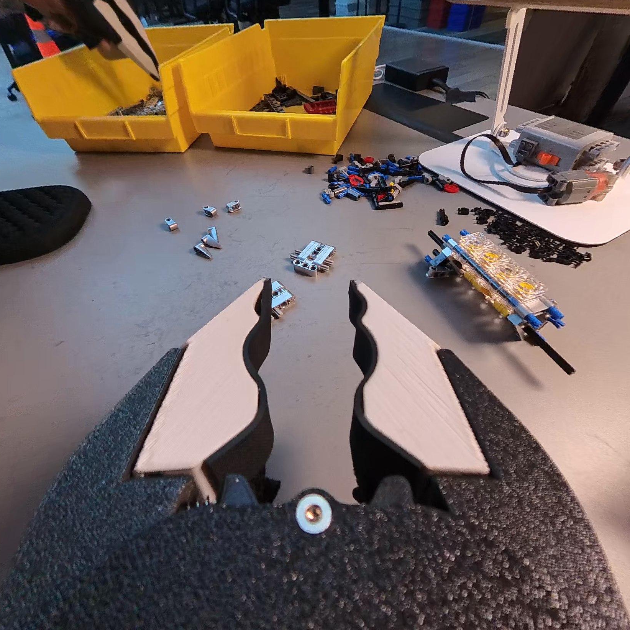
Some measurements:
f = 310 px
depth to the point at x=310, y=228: 31.6 cm
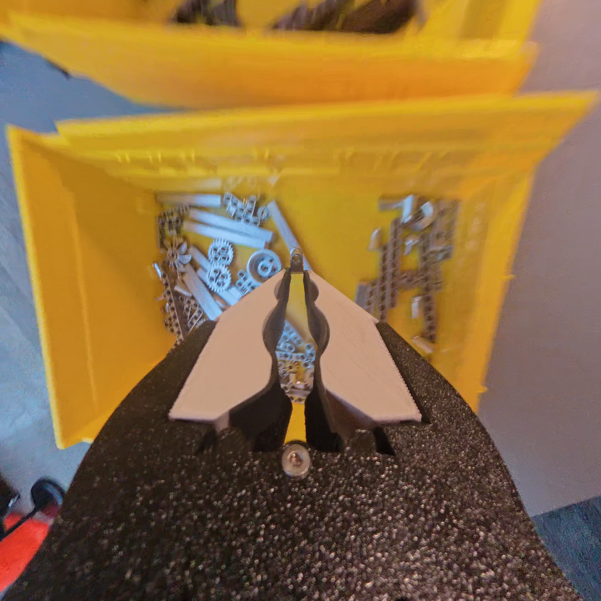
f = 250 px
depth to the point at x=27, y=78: 24.8 cm
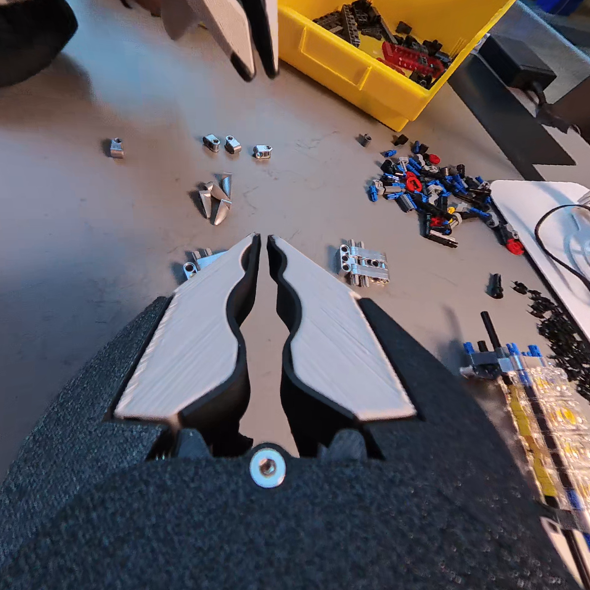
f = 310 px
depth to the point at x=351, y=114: 32.6 cm
